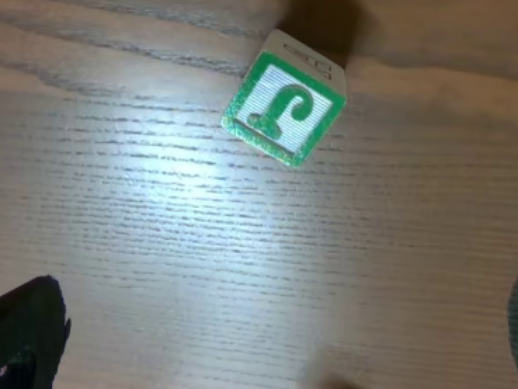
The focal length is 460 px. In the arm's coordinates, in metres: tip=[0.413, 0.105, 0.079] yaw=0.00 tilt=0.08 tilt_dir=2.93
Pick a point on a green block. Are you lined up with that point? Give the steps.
Green block: pixel (284, 107)
Going straight down, the gripper lands at: (294, 176)
Error right in the picture ≈ -0.004 m
Error up in the picture ≈ 0.024 m
Picture right, in the arm's axes = (cos(yaw), sin(yaw)) = (cos(0.00), sin(0.00)) = (1.000, 0.000)
Picture up, in the arm's axes = (-sin(yaw), cos(yaw)) = (0.000, 1.000)
Move = error right × picture right + error up × picture up = -0.004 × (1.000, 0.000) + 0.024 × (0.000, 1.000) = (-0.004, 0.024) m
Target = tip + move = (0.413, 0.105) + (-0.004, 0.024) = (0.409, 0.129) m
Distance to move = √((-0.004)² + 0.024²) = 0.024 m
Lined up (within 0.02 m)? 0.024 ≥ 0.02, so no
